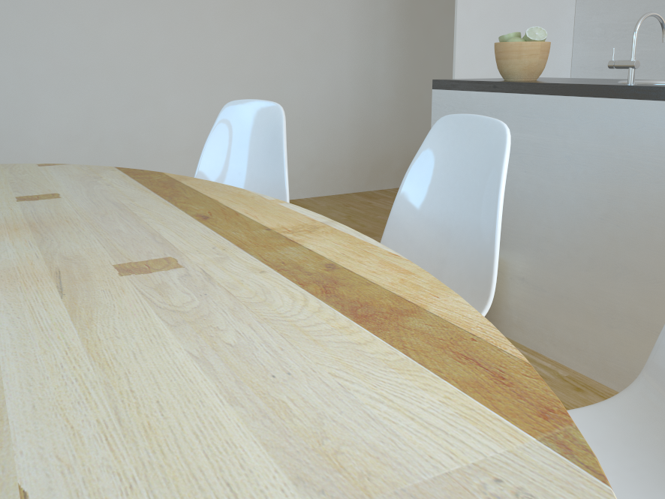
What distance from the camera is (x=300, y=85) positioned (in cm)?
485

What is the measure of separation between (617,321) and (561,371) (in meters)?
0.28

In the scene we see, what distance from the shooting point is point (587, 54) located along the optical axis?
4.16 m

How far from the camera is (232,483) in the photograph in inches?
19.1

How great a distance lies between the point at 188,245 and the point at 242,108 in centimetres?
123

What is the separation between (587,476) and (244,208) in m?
0.98

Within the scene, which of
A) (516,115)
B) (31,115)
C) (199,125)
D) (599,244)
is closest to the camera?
(599,244)

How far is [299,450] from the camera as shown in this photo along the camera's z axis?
0.53 meters

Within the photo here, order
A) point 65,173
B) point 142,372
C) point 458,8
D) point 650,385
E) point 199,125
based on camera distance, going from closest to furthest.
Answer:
point 142,372 < point 650,385 < point 65,173 < point 458,8 < point 199,125

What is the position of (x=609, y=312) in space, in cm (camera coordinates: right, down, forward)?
(87, 20, 213)

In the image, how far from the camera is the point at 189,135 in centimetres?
453

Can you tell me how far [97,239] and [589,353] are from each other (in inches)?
66.6

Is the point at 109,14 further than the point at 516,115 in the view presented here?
Yes

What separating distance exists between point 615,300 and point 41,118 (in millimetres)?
3460

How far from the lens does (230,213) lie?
132 centimetres

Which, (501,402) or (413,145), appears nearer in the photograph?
(501,402)

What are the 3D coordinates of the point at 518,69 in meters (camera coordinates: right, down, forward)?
(0.69, -0.67, 2.43)

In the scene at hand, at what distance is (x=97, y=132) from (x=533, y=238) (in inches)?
118

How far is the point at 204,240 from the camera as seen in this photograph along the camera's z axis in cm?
112

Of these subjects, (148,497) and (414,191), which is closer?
(148,497)

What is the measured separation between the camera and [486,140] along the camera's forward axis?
4.87ft

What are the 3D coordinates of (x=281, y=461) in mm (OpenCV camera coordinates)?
(-38, 159, 512)

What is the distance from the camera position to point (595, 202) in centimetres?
210
